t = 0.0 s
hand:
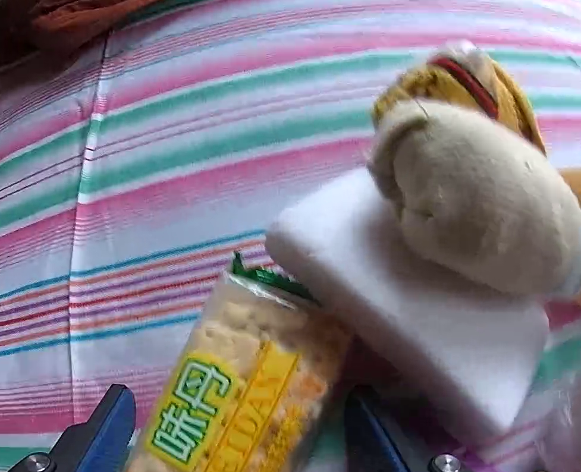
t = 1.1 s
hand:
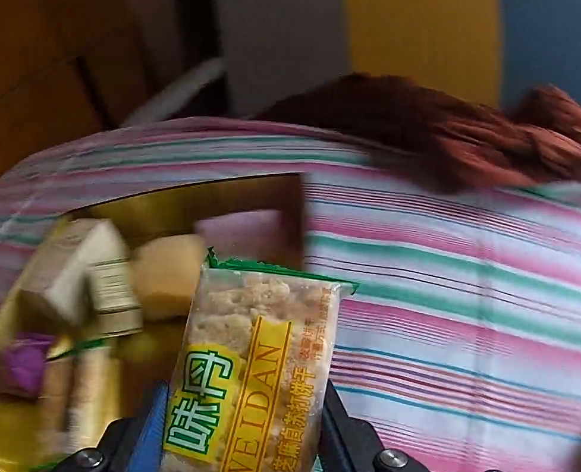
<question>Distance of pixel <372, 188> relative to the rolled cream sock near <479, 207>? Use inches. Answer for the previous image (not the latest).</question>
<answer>2 in</answer>
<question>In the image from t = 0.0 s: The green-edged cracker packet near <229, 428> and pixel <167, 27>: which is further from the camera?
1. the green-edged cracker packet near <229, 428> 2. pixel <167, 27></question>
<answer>2</answer>
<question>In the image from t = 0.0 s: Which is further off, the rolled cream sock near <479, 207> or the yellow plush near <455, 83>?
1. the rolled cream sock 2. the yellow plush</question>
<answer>2</answer>
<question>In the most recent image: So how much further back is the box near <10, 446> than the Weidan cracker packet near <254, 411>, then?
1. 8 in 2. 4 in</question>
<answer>2</answer>
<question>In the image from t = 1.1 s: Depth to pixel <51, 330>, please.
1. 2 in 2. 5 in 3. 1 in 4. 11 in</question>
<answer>4</answer>
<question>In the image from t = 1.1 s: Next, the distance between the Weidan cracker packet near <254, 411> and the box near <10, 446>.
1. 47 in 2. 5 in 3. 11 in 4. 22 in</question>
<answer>3</answer>
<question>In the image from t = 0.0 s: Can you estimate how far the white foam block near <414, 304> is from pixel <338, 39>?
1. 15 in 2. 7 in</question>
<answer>2</answer>
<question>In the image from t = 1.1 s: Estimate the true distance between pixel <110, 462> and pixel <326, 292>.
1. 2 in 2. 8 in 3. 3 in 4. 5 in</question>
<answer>3</answer>
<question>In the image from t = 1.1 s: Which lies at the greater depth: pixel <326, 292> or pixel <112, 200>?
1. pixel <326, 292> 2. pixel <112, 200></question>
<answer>2</answer>
